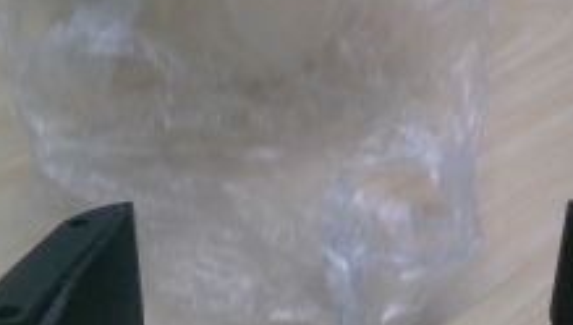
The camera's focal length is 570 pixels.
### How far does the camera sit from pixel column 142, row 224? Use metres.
0.187 m

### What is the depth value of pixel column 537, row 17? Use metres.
0.290 m

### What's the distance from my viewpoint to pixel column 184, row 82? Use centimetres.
22.5 cm

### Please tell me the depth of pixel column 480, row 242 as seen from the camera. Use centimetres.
20.1 cm

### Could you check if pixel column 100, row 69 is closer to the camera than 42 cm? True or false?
true

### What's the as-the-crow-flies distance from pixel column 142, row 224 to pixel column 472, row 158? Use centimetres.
12.8 cm

